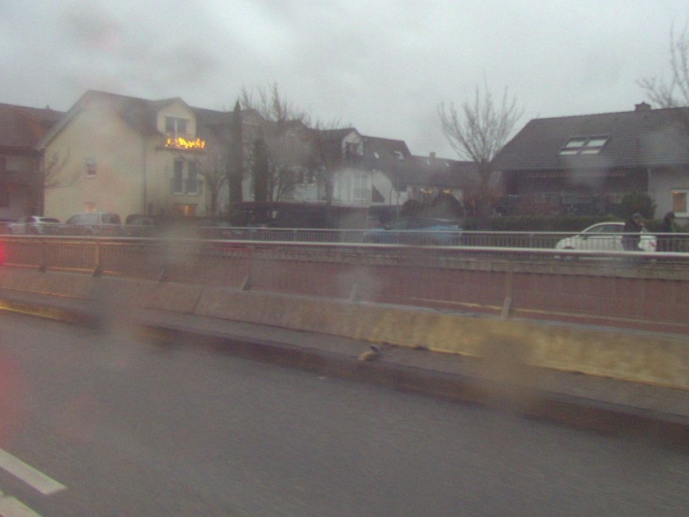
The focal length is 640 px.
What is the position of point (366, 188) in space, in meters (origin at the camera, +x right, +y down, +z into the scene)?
(2.01, -6.02, 56.50)

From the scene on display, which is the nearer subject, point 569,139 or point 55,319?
point 55,319

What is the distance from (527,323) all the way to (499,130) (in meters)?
5.53

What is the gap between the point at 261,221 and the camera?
126 feet

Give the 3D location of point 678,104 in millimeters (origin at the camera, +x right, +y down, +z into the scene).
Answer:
(7354, -3288, 13405)

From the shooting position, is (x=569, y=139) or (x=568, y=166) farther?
(x=569, y=139)

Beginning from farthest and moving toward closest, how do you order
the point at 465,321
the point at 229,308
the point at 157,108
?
the point at 157,108
the point at 465,321
the point at 229,308

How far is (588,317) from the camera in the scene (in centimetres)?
1391

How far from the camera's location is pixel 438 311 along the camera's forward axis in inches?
652

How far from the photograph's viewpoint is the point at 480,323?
15.8 metres

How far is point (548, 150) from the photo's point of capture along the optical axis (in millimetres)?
37130

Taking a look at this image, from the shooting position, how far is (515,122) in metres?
17.3

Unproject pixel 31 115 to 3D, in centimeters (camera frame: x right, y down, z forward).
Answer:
(-2610, -1174, 5563)

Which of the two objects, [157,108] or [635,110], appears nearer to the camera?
[635,110]

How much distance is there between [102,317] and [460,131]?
11.5 meters

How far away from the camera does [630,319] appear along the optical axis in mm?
13262

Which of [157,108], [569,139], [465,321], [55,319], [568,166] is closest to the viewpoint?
[55,319]

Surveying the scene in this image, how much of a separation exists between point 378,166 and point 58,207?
32179 millimetres

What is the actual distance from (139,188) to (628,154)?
29.0 m

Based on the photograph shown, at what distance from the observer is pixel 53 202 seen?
151 feet

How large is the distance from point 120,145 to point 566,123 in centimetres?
2843

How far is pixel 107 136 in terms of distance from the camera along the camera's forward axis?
140ft

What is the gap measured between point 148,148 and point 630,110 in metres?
30.1
